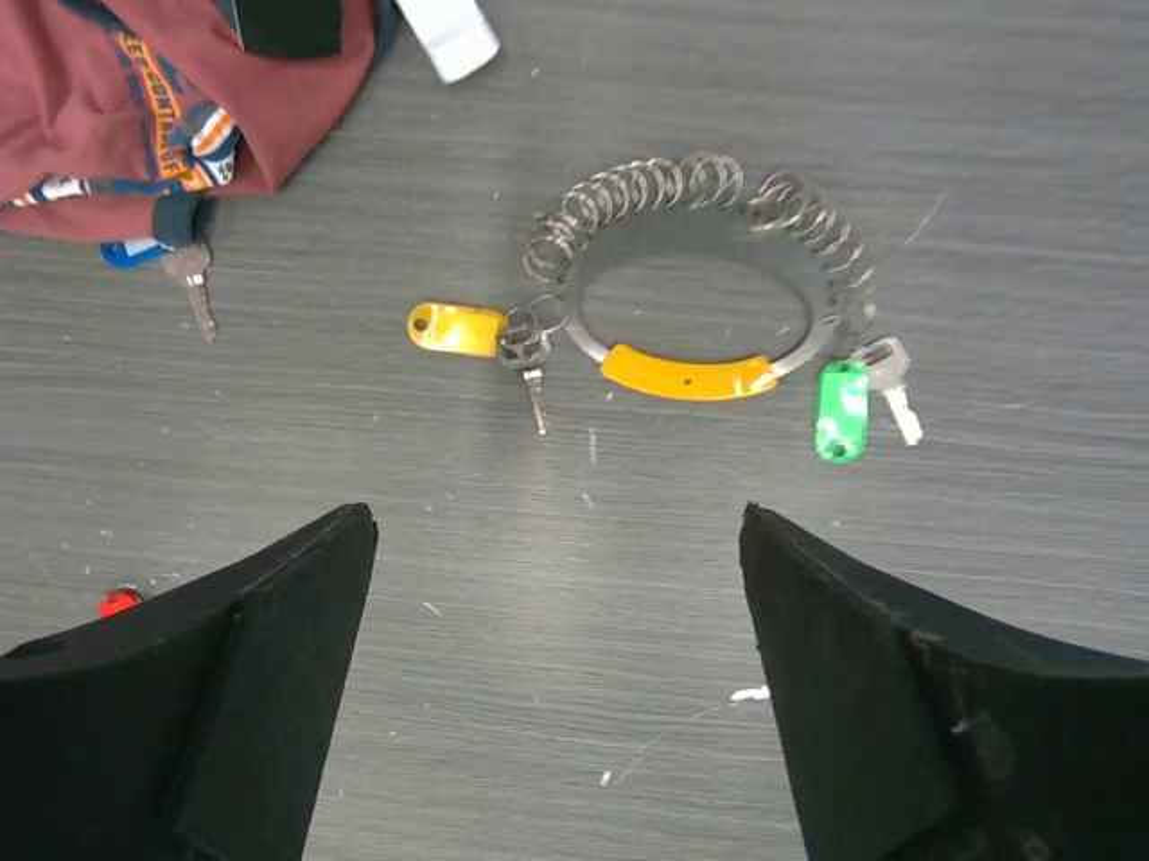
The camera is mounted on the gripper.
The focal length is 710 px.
Question: Can the hand, opened 0.5 inches, get around the green-tagged key? Write 1 for yes and 0 for no.
Answer: 0

Question: how long the green-tagged key in real life
Roughly is fine. Answer in a sentence.
Answer: My estimate is 2 inches.

Question: Does the yellow tag at (440, 327) have a width larger than 2 inches? Write 1 for yes and 0 for no.
Answer: 0

